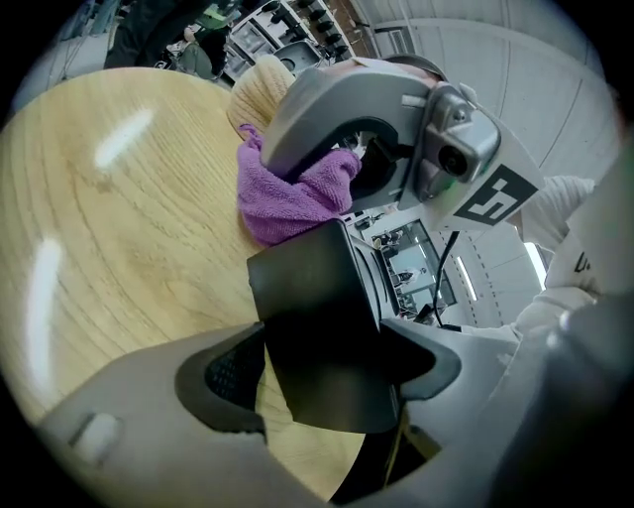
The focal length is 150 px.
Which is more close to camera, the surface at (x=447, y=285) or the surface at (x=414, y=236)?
the surface at (x=447, y=285)
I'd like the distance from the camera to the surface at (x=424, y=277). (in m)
5.08 m
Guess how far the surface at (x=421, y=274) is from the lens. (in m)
5.16 m
